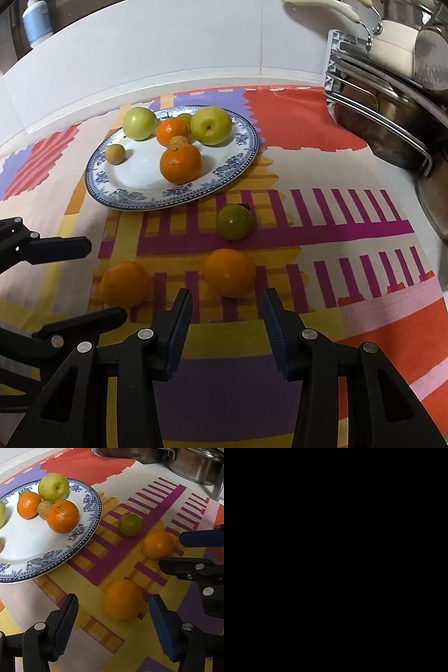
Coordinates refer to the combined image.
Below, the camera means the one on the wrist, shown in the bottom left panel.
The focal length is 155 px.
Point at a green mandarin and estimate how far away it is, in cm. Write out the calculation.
Pixel: (129, 525)
Edges: (118, 522), (141, 528)
Size in the image = √((141 − 118)² + (528 − 522)²) = 24 px
Actual size ≈ 2.9 cm
Distance = focal length × actual size ÷ size in the image = 155 × 2.9 ÷ 24 = 18.7 cm
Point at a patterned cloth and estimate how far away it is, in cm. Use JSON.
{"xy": [15, 626], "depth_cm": 12.3}
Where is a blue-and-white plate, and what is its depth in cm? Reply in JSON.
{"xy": [75, 548], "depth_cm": 16.4}
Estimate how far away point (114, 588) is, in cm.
12.6
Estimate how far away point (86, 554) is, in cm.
17.5
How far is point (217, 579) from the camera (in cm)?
8.5
